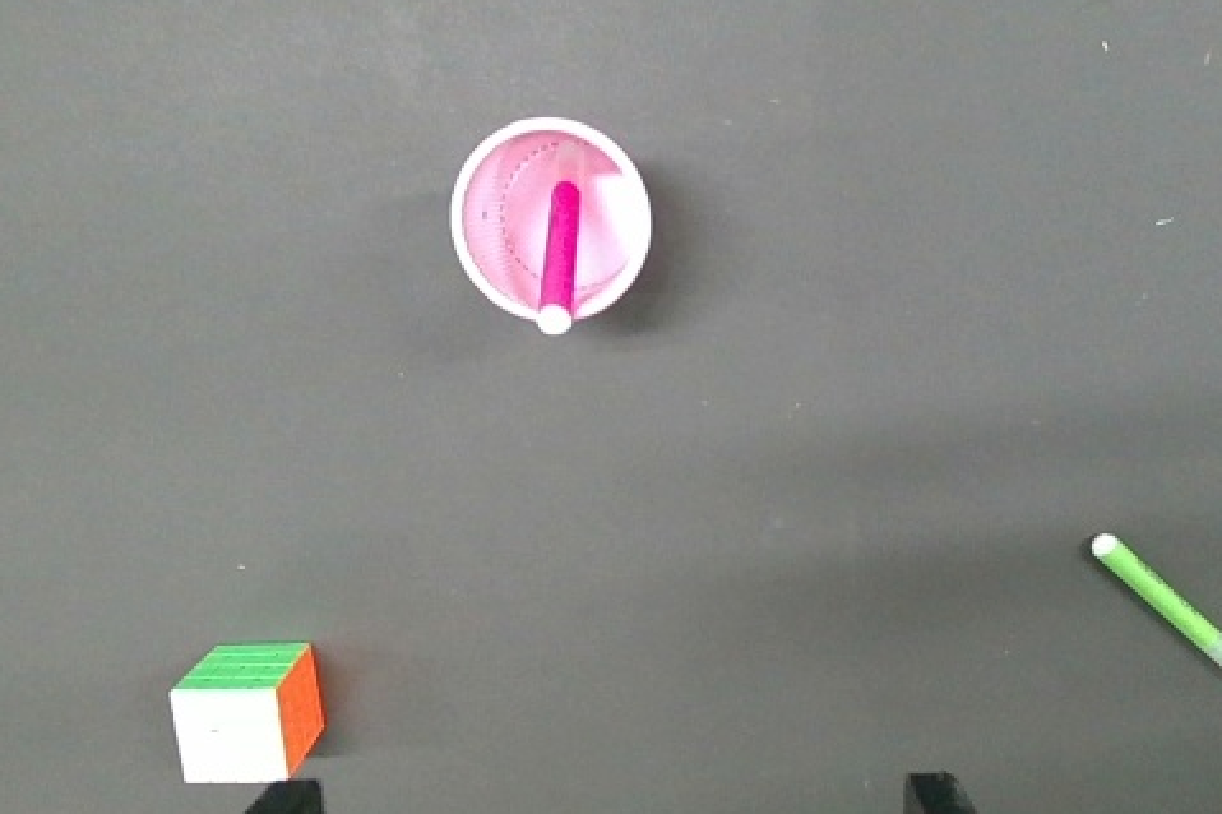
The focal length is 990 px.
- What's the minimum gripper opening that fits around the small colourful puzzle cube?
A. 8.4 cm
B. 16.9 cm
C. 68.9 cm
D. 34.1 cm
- A
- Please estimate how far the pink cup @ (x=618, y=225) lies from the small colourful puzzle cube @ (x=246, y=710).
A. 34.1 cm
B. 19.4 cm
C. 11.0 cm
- A
